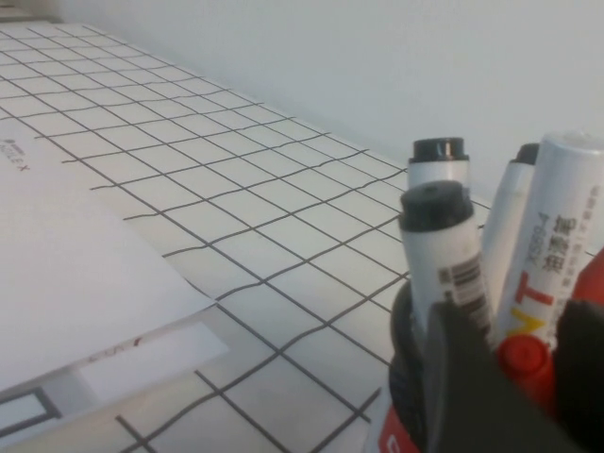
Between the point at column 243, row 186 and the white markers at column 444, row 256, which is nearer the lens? The white markers at column 444, row 256 is closest.
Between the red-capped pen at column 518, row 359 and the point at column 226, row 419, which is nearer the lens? The red-capped pen at column 518, row 359 is closest.
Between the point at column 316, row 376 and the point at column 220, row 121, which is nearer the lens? The point at column 316, row 376 is closest.
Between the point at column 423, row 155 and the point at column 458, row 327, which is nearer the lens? The point at column 458, row 327 is closest.
